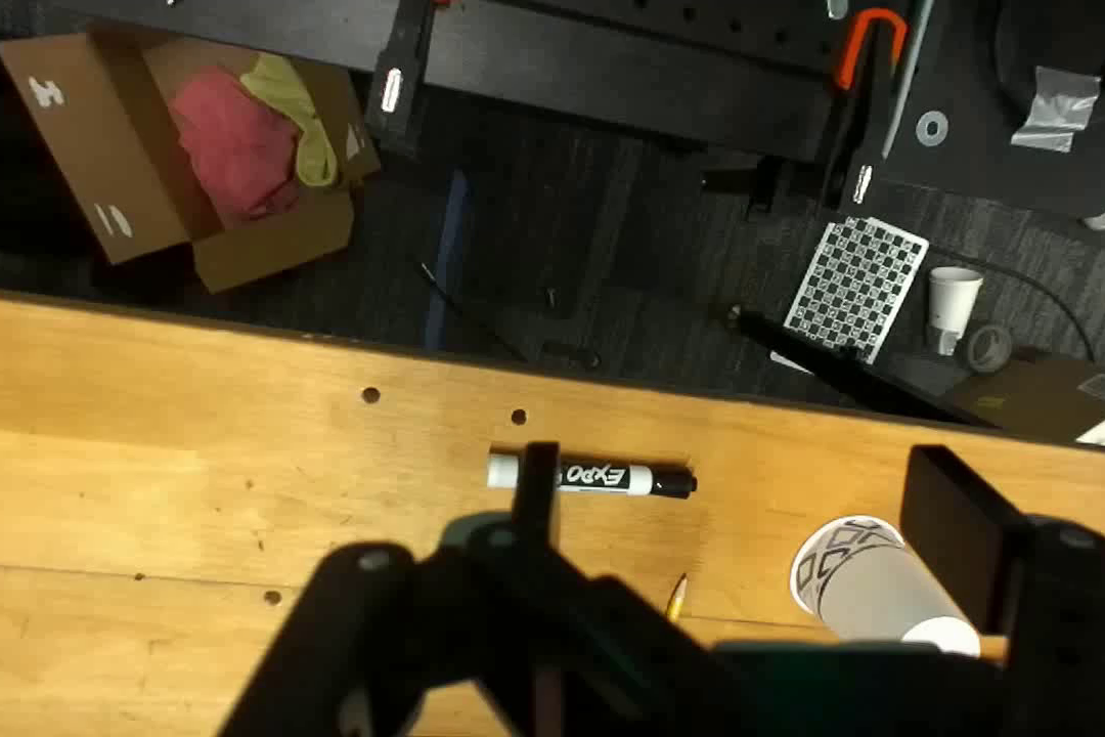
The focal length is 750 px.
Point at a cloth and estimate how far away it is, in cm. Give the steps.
Location: (236, 136)
Edges: (192, 166), (285, 118)
Size in the image = √((285 - 192)² + (166 - 118)²) = 105 px
Actual size ≈ 14.3 cm
Depth = focal length × actual size / size in the image = 750 × 14.3 / 105 = 102.1 cm
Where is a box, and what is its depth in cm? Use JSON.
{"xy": [99, 78], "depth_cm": 90.9}
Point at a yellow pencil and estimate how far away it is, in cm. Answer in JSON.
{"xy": [681, 587], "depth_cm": 46.2}
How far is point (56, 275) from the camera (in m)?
1.068
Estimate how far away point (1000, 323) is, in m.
1.453
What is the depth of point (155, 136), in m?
0.971
